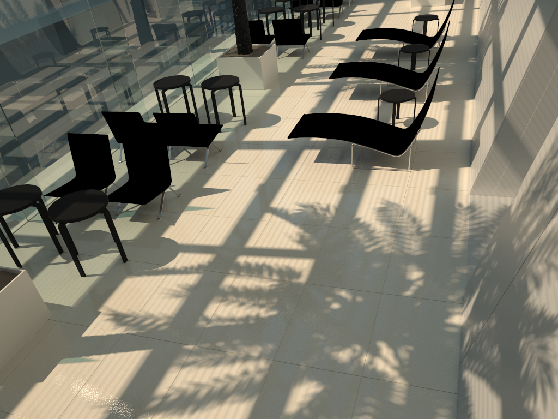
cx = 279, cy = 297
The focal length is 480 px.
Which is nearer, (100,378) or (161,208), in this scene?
(100,378)

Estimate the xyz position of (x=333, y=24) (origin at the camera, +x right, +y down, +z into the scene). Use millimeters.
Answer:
(1581, -7875, 13712)

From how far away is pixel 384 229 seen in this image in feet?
19.1

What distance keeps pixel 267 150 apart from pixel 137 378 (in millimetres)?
4821

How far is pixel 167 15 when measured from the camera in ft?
30.8

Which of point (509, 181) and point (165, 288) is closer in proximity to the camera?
point (165, 288)

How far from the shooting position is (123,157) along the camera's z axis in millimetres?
8208

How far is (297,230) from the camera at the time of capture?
6001mm

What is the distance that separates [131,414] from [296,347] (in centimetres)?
159

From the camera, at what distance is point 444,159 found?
7046mm

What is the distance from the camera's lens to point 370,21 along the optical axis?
45.1 feet

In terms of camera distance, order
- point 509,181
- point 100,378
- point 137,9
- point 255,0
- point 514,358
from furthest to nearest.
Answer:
point 255,0 > point 137,9 > point 509,181 > point 100,378 > point 514,358

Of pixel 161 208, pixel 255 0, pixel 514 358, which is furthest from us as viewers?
pixel 255 0

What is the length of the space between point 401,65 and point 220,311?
8284 millimetres

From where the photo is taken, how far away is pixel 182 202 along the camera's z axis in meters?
6.83

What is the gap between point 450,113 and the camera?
8283mm

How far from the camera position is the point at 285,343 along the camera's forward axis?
456cm

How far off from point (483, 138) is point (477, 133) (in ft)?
2.19

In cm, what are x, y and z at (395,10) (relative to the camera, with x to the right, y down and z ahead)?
(355, -878, 1451)

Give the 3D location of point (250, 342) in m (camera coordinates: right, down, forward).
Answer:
(-0.27, 0.43, 4.62)

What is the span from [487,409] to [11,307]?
171 inches

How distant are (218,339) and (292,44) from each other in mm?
9539
